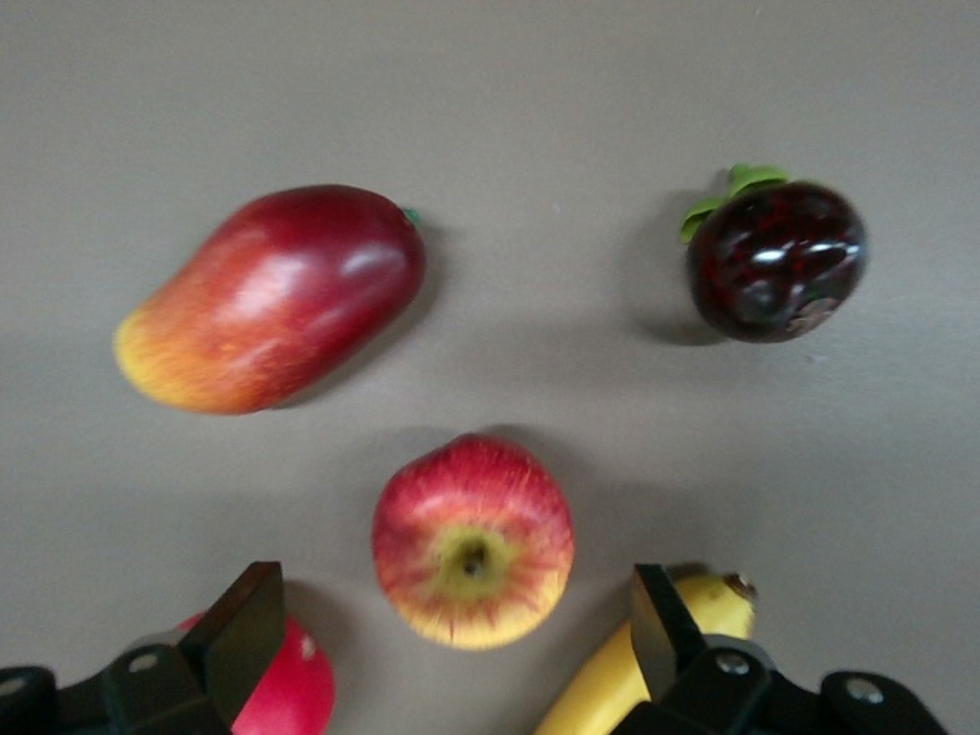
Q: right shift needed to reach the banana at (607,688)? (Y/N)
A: Y
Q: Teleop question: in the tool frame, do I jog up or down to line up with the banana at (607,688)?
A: Down
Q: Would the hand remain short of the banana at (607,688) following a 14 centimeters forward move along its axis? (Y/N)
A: N
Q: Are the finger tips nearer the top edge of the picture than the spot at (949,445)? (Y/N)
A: N
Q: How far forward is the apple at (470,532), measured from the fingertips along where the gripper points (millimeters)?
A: About 32 millimeters
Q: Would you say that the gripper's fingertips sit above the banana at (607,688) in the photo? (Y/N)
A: Y
